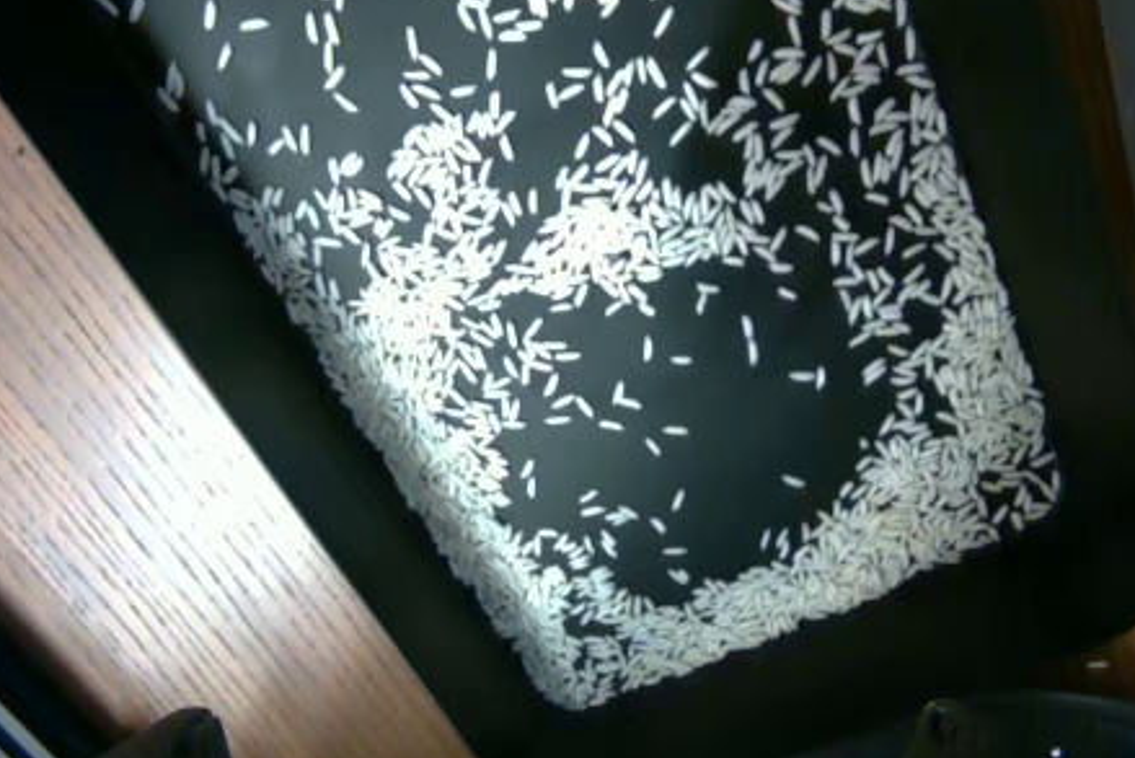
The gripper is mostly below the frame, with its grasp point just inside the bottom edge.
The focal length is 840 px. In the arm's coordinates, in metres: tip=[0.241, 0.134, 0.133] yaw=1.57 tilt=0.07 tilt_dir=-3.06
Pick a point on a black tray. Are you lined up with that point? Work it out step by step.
Black tray: pixel (1056, 591)
Spot straight below the gripper: (573, 383)
Offset right in the picture ≈ 0.130 m
Offset up in the picture ≈ -0.051 m
Picture right, in the arm's axes = (cos(yaw), sin(yaw)) = (cos(1.57), sin(1.57)) = (0.001, 1.000)
Picture up, in the arm's axes = (-sin(yaw), cos(yaw)) = (-1.000, 0.001)
Move = offset right × picture right + offset up × picture up = 0.130 × (0.001, 1.000) + (-0.051) × (-1.000, 0.001) = (0.051, 0.130) m
Goal = tip + move = (0.241, 0.134) + (0.051, 0.130) = (0.292, 0.264) m
Length of the move = √(0.051² + 0.130²) = 0.140 m
Lined up (within 0.02 m)? 0.140 ≥ 0.02, so no
